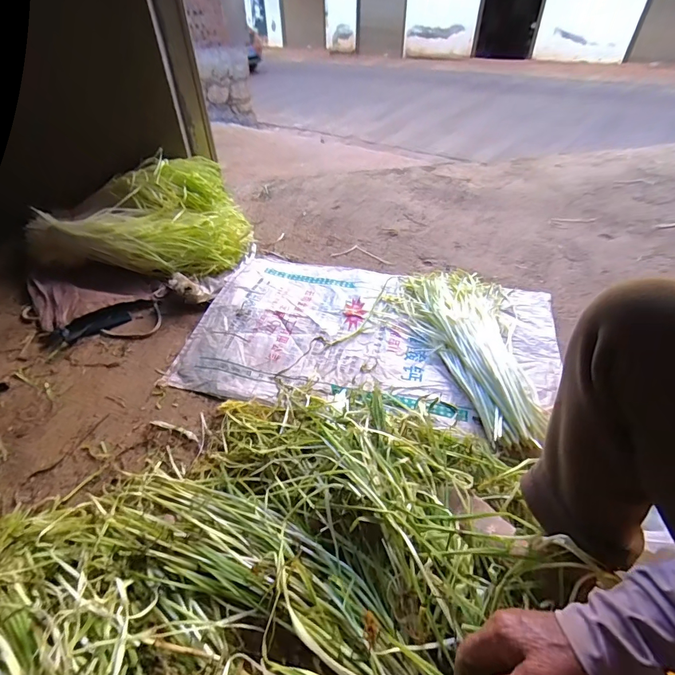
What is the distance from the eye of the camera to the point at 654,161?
1.817m

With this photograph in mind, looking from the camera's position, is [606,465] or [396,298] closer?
[606,465]

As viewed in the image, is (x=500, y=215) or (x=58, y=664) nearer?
(x=58, y=664)

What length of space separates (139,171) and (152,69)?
0.308 m

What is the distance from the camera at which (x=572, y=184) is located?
167.3 centimetres

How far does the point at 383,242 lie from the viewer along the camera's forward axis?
1.320 m

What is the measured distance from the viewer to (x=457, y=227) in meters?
1.406

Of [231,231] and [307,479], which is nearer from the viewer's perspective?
[307,479]

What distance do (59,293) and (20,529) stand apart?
708mm

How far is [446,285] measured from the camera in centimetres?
105.2

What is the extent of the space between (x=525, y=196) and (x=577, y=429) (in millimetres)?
1465

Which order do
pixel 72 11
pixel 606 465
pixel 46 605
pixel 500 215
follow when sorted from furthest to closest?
pixel 500 215 > pixel 72 11 > pixel 46 605 > pixel 606 465

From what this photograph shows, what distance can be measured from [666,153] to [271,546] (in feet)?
7.940

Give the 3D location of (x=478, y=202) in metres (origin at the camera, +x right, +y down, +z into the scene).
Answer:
(0.552, -0.529, 1.528)

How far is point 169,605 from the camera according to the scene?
1.777 ft

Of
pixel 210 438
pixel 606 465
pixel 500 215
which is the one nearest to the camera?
pixel 606 465

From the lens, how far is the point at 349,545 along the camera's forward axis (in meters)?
0.563

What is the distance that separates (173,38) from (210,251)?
0.751 metres

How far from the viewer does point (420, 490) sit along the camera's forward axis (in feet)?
1.950

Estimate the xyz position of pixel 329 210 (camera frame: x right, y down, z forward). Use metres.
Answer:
(-0.032, -0.488, 1.498)

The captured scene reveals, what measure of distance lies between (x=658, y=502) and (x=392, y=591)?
312 mm

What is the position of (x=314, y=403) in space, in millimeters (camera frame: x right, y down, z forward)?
(-47, 133, 791)

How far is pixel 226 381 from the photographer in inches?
33.61
